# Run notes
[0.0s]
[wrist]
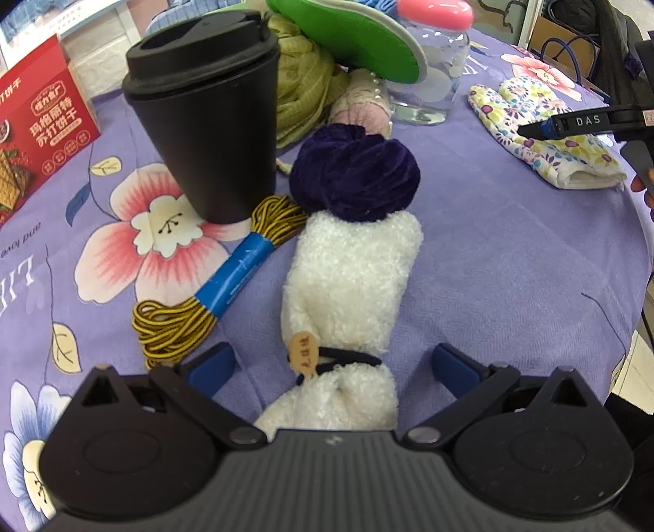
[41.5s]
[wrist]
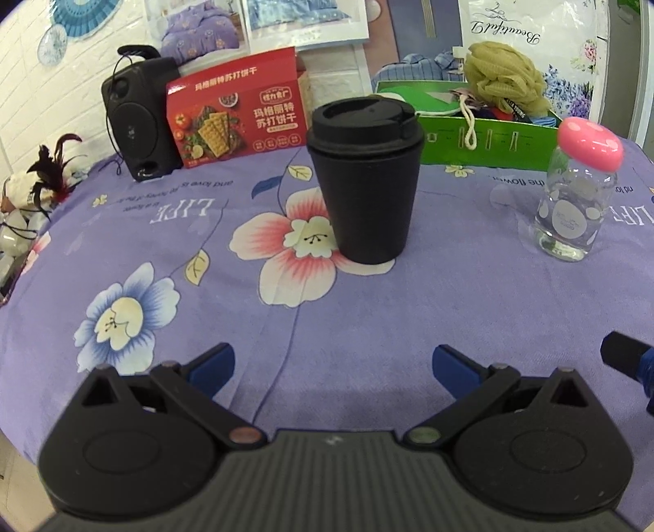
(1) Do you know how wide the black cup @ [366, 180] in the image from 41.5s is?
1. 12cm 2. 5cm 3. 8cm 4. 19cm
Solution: 3.
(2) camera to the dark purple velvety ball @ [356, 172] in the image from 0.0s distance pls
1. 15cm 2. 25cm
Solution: 1.
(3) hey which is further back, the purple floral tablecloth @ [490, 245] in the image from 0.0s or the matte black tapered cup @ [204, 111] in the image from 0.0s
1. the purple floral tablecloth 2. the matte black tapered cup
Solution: 1.
